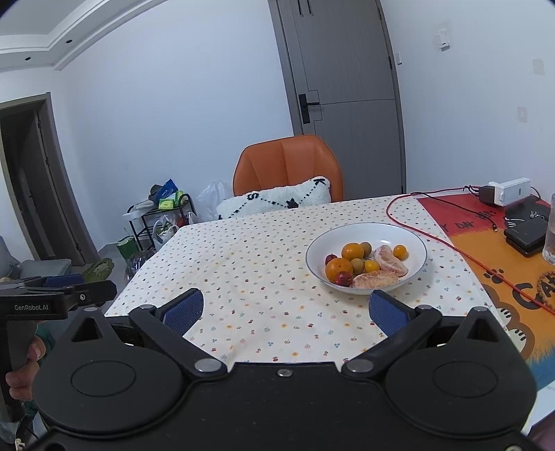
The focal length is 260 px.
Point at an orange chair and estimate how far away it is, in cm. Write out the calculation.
Location: (288, 163)
Endpoints: (237, 163), (340, 169)
Apparent span = √((340 - 237)² + (169 - 163)²) = 103 px
True span ≈ 45.8 cm
Distance = focal length · true span / apparent span = 260 · 45.8 / 103 = 115.6 cm
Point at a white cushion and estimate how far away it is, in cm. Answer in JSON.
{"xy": [278, 201], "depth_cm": 106.8}
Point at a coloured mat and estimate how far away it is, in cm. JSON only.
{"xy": [503, 250], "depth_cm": 38.4}
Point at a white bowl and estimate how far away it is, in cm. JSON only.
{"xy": [409, 239], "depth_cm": 44.1}
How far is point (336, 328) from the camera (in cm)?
33.4
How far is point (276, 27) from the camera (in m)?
1.572
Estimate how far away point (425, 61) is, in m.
1.138
